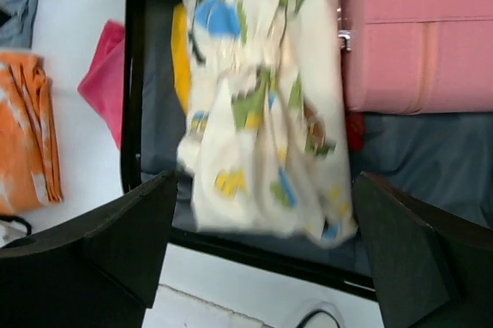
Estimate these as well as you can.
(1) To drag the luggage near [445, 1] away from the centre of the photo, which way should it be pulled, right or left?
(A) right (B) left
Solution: (A) right
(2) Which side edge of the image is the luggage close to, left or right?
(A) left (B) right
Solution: (B) right
